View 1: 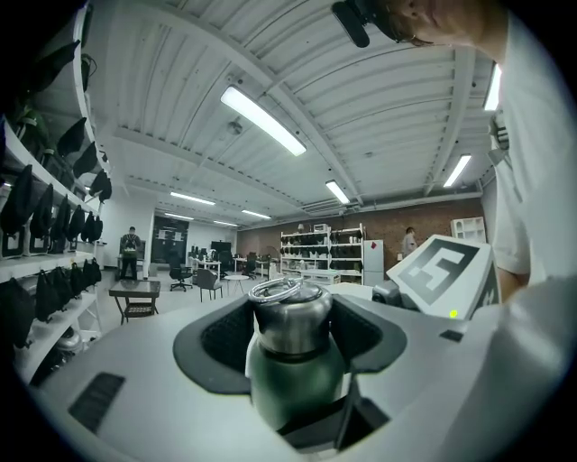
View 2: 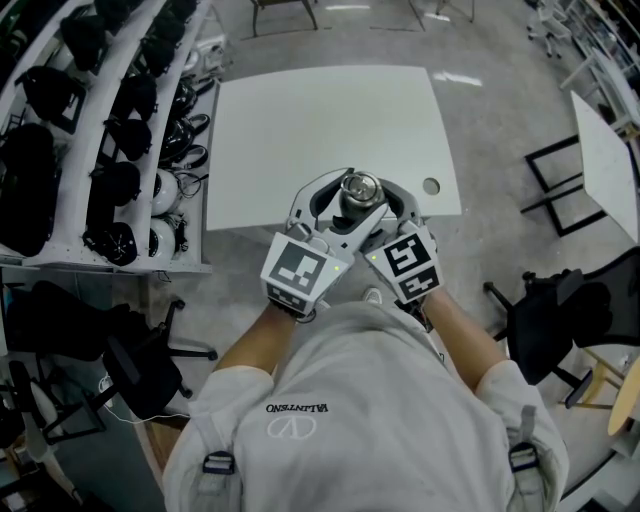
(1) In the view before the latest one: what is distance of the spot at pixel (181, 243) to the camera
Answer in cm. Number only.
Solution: 459
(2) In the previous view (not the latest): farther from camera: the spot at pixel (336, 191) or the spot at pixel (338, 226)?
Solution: spot at pixel (338, 226)
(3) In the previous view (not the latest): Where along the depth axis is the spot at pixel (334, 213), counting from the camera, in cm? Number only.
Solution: 461
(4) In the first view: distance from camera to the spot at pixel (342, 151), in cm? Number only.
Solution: 213
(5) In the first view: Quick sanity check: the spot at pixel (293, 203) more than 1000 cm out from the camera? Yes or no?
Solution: no
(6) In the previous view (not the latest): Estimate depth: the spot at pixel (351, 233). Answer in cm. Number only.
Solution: 408
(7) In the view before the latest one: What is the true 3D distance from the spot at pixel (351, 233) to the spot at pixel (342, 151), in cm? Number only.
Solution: 265
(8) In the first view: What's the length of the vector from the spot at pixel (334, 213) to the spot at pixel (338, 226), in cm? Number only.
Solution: 50
